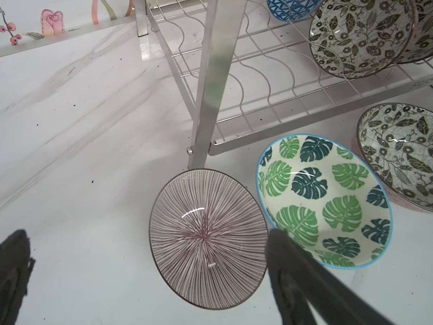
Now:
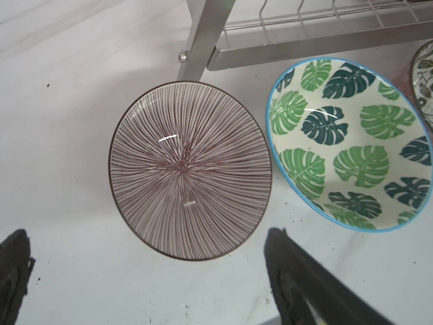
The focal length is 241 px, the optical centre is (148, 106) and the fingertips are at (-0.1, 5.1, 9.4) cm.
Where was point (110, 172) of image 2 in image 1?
[151, 247]
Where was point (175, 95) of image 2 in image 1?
[189, 180]
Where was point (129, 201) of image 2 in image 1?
[168, 268]
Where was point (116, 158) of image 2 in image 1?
[154, 235]
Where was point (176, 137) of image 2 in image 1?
[195, 211]
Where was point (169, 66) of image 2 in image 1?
[180, 153]
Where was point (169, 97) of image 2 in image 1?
[184, 183]
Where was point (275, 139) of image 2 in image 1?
[271, 201]
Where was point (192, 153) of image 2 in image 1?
[209, 222]
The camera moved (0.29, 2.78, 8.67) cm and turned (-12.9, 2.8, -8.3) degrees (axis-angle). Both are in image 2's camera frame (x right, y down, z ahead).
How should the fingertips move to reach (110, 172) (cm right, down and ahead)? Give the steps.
In image 1: (151, 247)
Lens distortion: small, but non-square pixels can throw off triangulation
Estimated depth ≈ 16.3 cm
Right of the camera ≈ -2.6 cm
Down from the camera ≈ 4.1 cm
Offset = (right, down, depth) - fingertips = (-2.6, 4.1, 16.3) - (-0.1, 5.1, 9.4) = (-2.5, -1.0, 6.9) cm
Between the fingers? no
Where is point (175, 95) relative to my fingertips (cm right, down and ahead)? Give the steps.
In image 1: (189, 180)
Lens distortion: small, but non-square pixels can throw off triangulation
Estimated depth ≈ 19.5 cm
Right of the camera = (x - centre x) × depth / focal length = (175 - 148) × 19.5 / 241 = 2.2 cm
Down from the camera = (y - centre y) × depth / focal length = (95 - 106) × 19.5 / 241 = -0.9 cm
Offset = (right, down, depth) - fingertips = (2.2, -0.9, 19.5) - (-0.1, 5.1, 9.4) = (2.3, -6.0, 10.1) cm
Between the fingers? no
